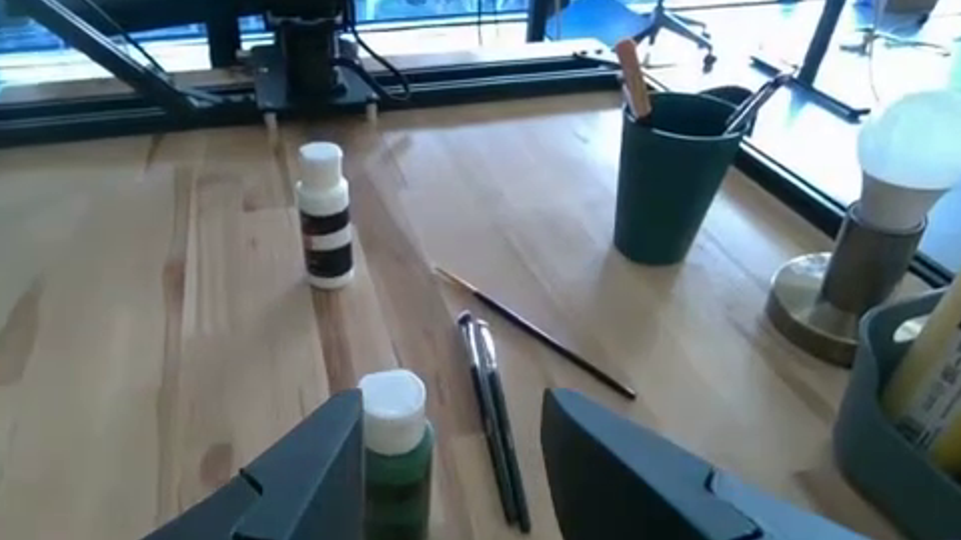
Query: From the wrist camera view, how far is the green paint bottle at [397, 429] from the fingertips? Answer in m. Answer in a sentence.
Result: The distance separating the green paint bottle at [397, 429] from the fingertips is 0.137 m.
Query: Hey, is the white-capped paint bottle at [321, 187] within 0.43 m of your fingertips right now? Reply YES or NO.
Result: YES.
Query: aligned with the white cap at [393, 389] within 0.03 m? Reply YES or NO.
Result: NO.
Query: Estimate how far from the lens the white cap at [393, 389] is. Answer in m. Answer in a sentence.
Result: The distance from the camera to the white cap at [393, 389] is 0.248 m.
